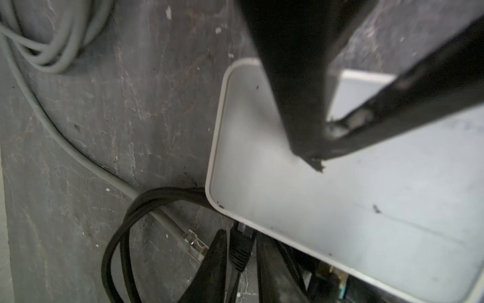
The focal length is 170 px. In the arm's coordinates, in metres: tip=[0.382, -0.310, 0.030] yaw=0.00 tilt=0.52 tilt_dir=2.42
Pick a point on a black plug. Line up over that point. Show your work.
Black plug: at (240, 253)
Spot straight below the gripper: (239, 241)
Gap right in the image ≈ 0.001 m
Gap up in the image ≈ -0.006 m
Image right, in the arm's axes = (cos(yaw), sin(yaw)) = (cos(0.00), sin(0.00)) = (1.000, 0.000)
Image up, in the arm's axes = (-sin(yaw), cos(yaw)) = (0.000, 1.000)
Move = gap right × image right + gap up × image up = 0.001 × (1.000, 0.000) + (-0.006) × (0.000, 1.000) = (0.001, -0.006) m
New position = tip + move = (0.382, -0.310) + (0.001, -0.006) = (0.383, -0.316) m
Distance to move = √(0.001² + (-0.006)²) = 0.006 m
Lined up before the move (within 0.02 m)? 0.006 < 0.02, so yes
